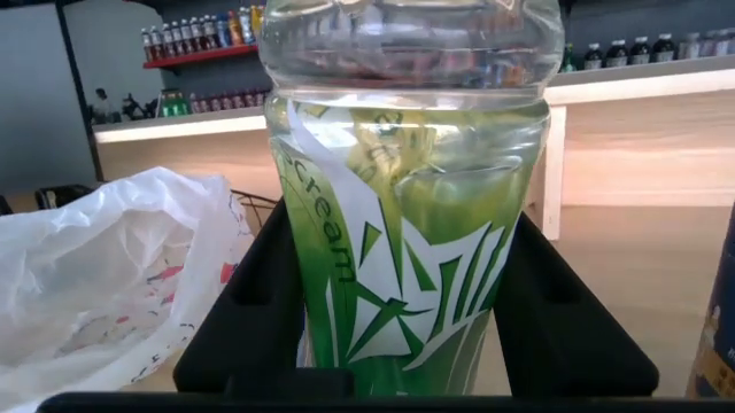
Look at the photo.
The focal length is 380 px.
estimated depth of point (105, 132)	68 centimeters.
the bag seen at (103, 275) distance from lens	48 centimeters.
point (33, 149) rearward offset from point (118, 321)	24 centimeters.
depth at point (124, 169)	83 centimeters.
